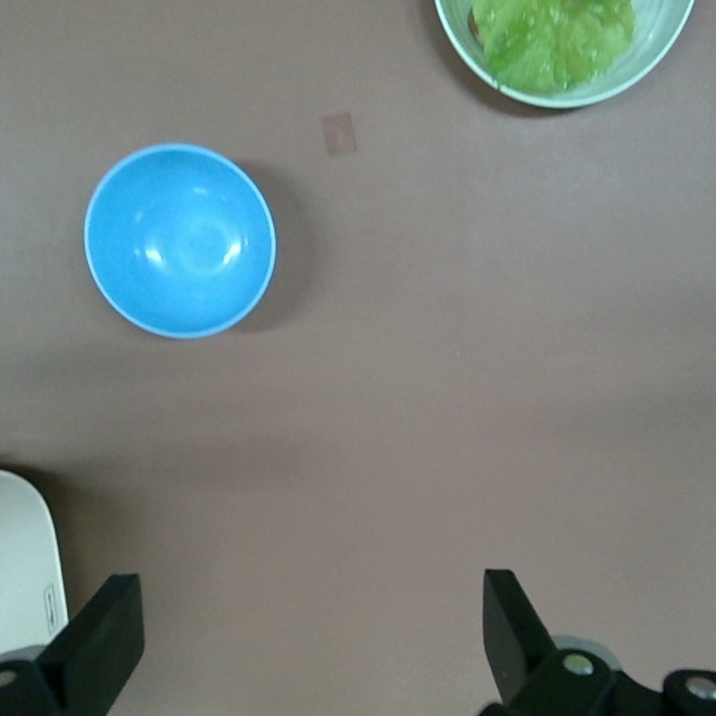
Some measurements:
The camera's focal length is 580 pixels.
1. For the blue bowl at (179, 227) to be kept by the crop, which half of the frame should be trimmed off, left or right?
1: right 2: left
1
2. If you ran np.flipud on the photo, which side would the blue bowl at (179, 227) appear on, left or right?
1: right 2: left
2
